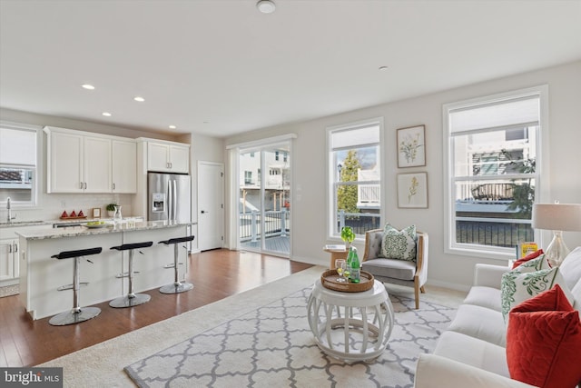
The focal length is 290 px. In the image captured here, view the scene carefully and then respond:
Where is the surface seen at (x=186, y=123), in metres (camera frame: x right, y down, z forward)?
(-1.98, -1.35, 5.51)

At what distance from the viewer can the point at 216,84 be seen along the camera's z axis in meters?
3.63

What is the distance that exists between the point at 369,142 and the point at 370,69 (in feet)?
5.42

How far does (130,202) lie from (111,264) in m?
2.72

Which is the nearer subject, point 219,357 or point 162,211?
point 219,357

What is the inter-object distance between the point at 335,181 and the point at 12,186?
5.22 metres

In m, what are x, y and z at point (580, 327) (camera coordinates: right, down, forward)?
(1.05, 0.48, 1.05)

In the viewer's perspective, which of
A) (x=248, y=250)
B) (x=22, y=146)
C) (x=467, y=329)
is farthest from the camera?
(x=248, y=250)

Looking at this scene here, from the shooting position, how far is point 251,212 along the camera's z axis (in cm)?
658

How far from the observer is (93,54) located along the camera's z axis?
281 centimetres

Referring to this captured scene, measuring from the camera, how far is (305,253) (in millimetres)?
5398

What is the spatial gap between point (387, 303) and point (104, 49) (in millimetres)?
3350

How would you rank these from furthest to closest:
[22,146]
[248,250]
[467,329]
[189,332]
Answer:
1. [248,250]
2. [22,146]
3. [189,332]
4. [467,329]

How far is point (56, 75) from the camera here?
10.8 feet

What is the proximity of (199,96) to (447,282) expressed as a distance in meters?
4.25

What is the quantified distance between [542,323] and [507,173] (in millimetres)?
3090

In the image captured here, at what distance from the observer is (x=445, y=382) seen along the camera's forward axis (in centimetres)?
114

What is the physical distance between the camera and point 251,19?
229cm

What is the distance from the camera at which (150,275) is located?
391 centimetres

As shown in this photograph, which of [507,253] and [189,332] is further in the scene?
[507,253]

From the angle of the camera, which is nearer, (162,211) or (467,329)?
(467,329)

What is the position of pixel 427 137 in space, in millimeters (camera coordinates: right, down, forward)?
(1913, -788, 4043)

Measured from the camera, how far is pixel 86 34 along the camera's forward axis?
2451 mm
